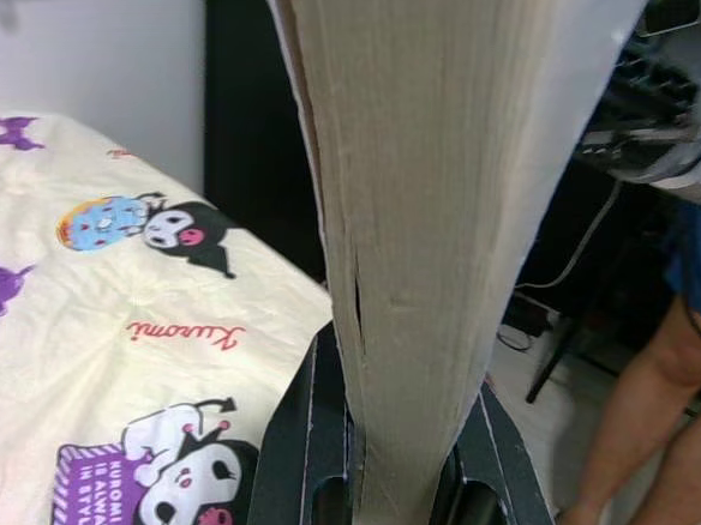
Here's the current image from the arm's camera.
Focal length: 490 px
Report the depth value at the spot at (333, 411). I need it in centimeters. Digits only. 7.3
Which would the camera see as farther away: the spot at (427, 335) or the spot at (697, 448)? spot at (697, 448)
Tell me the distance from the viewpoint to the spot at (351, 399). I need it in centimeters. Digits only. 7.0
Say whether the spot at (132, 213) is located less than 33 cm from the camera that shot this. No
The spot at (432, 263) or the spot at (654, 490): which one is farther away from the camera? spot at (654, 490)
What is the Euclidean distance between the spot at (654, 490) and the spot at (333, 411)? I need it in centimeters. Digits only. 118.5
